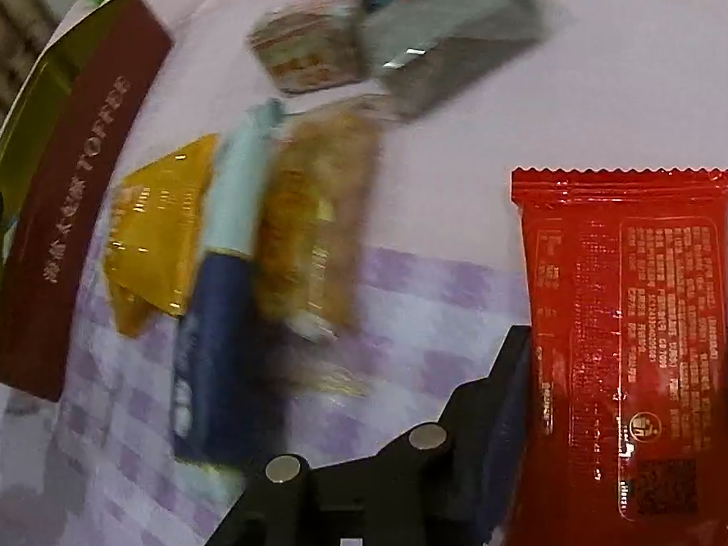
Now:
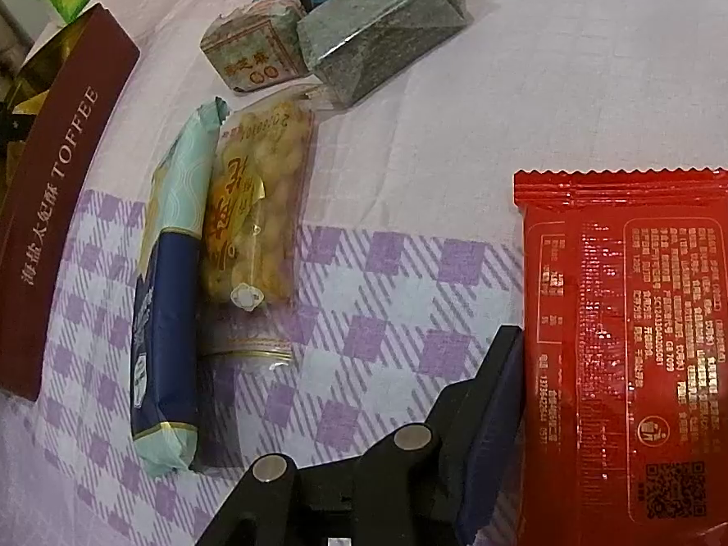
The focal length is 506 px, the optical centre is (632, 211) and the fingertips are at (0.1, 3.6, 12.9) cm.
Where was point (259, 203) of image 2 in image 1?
[321, 222]
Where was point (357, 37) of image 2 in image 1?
[427, 45]
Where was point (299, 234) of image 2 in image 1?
[364, 256]
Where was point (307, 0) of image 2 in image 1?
[368, 0]
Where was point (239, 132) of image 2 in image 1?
[297, 141]
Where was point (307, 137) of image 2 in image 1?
[370, 151]
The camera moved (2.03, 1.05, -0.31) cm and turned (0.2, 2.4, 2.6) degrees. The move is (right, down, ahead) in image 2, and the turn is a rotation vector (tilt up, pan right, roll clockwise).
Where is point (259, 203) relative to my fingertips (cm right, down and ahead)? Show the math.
Match in image 1: (321, 222)
Lens distortion: too large to triangulate
Estimated depth ≈ 12.2 cm
Right of the camera ≈ -11.3 cm
Down from the camera ≈ -0.3 cm
From the fingertips = (right, down, depth) - fingertips = (-11.3, -0.3, 12.2) - (0.1, 3.6, 12.9) = (-11.4, -3.9, -0.7) cm
Between the fingers? no
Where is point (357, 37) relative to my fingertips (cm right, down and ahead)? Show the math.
Match in image 1: (427, 45)
Lens distortion: too large to triangulate
Estimated depth ≈ 14.4 cm
Right of the camera ≈ -9.2 cm
Down from the camera ≈ -5.8 cm
From the fingertips = (right, down, depth) - fingertips = (-9.2, -5.8, 14.4) - (0.1, 3.6, 12.9) = (-9.3, -9.4, 1.5) cm
Between the fingers? no
